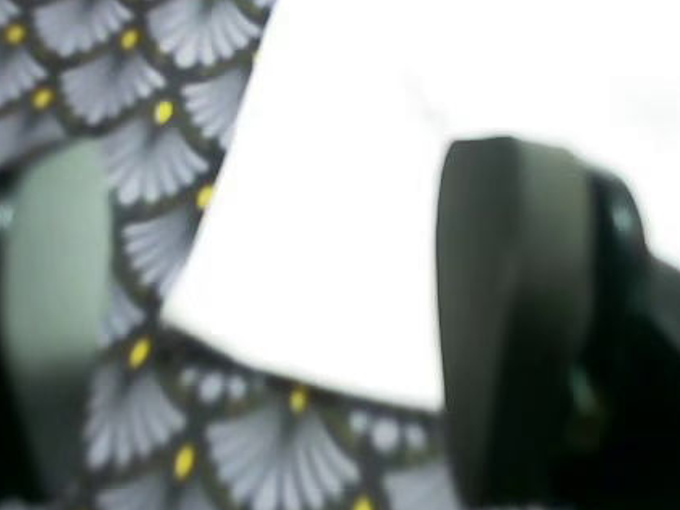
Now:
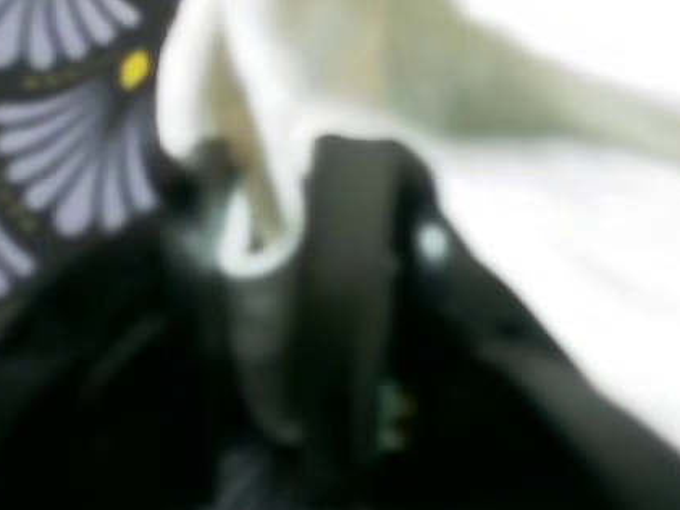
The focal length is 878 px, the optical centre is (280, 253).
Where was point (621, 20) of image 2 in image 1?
out of view
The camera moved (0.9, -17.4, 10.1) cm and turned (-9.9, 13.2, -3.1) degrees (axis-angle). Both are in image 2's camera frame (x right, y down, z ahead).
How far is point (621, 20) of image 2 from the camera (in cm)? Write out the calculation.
In image 1: out of view, so can't triangulate
Depth by eye ≈ 12.1 cm
